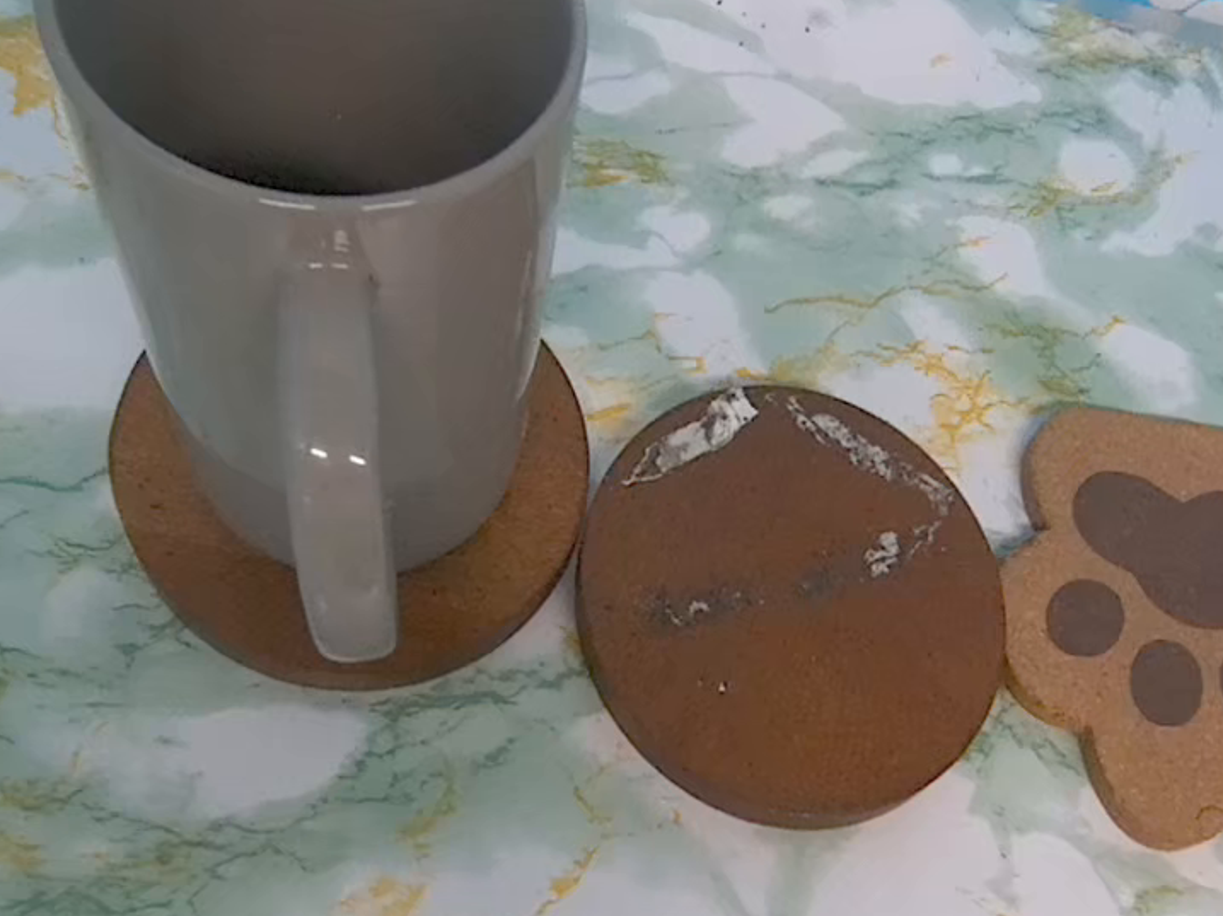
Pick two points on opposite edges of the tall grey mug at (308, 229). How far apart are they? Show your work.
Physical span ≈ 7.4 cm
Edge pixels: (133, 290), (568, 141)
Span in the image = sqrt((568 - 133)^2 + (290 - 141)^2) = 460 px
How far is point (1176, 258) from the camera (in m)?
0.374
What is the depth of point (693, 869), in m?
0.262
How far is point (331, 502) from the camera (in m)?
0.166
